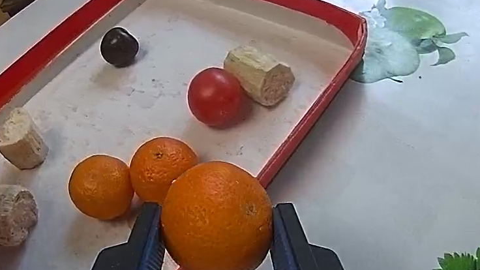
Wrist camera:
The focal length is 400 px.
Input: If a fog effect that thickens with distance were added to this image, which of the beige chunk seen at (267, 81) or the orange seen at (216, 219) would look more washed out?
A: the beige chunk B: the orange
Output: A
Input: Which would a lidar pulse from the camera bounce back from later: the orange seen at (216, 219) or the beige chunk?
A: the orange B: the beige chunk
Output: B
